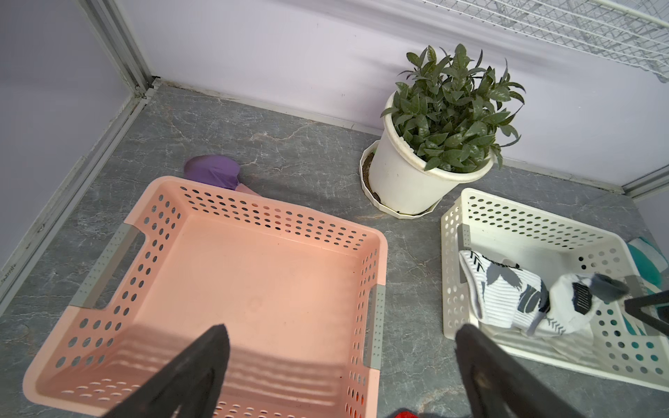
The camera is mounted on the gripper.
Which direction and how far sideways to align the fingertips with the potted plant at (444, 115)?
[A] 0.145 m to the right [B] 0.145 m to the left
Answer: A
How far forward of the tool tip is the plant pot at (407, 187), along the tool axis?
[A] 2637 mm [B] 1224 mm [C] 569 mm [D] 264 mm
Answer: D
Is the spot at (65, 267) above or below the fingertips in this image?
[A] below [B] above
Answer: B
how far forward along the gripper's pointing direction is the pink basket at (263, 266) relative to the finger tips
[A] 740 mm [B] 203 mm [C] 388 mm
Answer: B
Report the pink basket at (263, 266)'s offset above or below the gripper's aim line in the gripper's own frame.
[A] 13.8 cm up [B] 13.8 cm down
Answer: B
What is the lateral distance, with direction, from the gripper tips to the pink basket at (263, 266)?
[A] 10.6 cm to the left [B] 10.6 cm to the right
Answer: A
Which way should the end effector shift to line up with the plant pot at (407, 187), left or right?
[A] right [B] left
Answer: A
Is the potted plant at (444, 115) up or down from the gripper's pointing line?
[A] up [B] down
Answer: A
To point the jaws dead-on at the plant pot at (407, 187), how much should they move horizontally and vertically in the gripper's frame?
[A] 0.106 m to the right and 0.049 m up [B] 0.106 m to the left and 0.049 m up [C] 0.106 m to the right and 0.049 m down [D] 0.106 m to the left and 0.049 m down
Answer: C
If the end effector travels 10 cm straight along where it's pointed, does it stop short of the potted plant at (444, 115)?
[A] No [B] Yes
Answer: B
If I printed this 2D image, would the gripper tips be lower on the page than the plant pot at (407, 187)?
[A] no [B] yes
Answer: B
